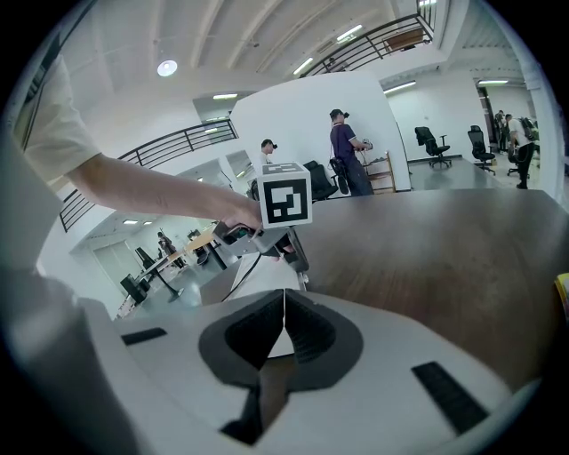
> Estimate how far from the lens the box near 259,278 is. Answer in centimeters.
About 27.8 centimeters from the camera.
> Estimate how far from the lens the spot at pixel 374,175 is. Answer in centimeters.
About 194.0 centimeters from the camera.
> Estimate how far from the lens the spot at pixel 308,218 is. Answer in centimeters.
About 16.9 centimeters from the camera.
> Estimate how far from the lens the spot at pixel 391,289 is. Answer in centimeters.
About 19.0 centimeters from the camera.
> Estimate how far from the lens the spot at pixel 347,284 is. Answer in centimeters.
About 24.8 centimeters from the camera.
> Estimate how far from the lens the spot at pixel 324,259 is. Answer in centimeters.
About 35.1 centimeters from the camera.
